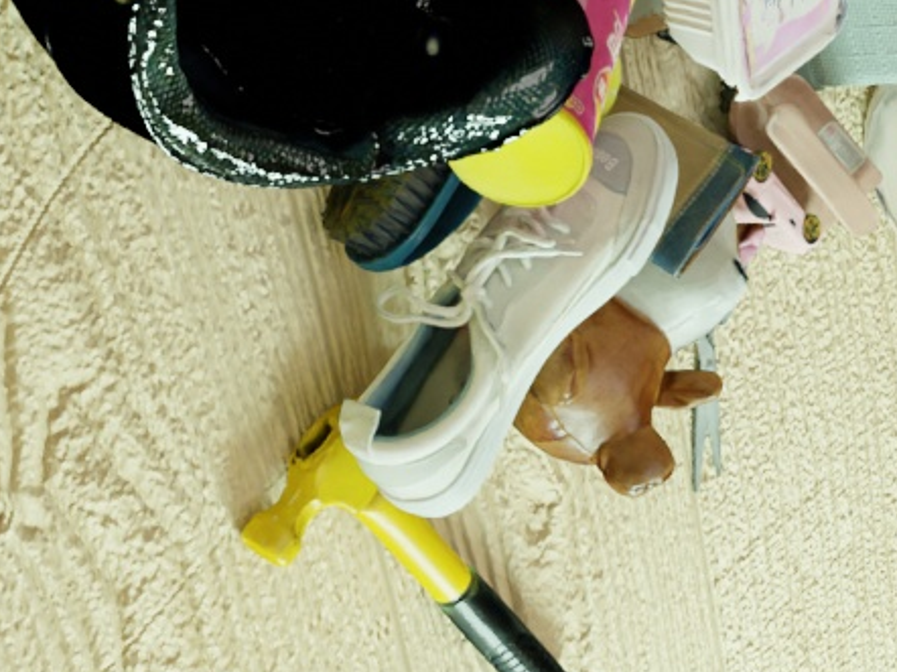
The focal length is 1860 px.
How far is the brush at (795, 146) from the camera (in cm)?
118.8
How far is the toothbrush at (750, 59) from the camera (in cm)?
118.7
